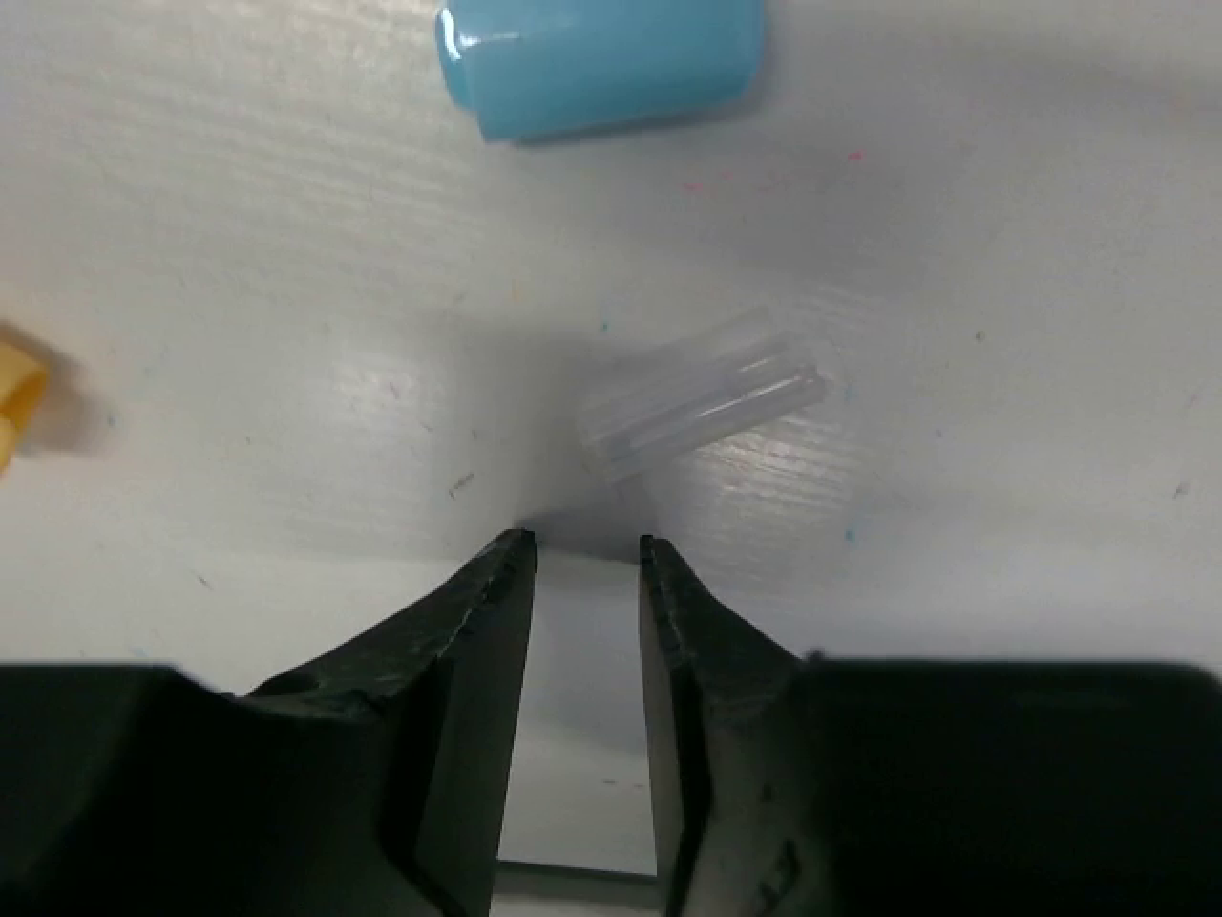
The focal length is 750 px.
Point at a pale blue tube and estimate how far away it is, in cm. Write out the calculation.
Pixel: (541, 67)
Opposite edges: (443, 70), (757, 70)
Size in pixels = 757 - 443 = 314 px
Physical size ~ 4.2 cm
Depth = focal length * physical size / size in pixels = 750 * 4.2 / 314 = 10.0 cm
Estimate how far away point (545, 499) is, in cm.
14.6
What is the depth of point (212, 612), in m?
0.15
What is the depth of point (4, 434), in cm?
12.0
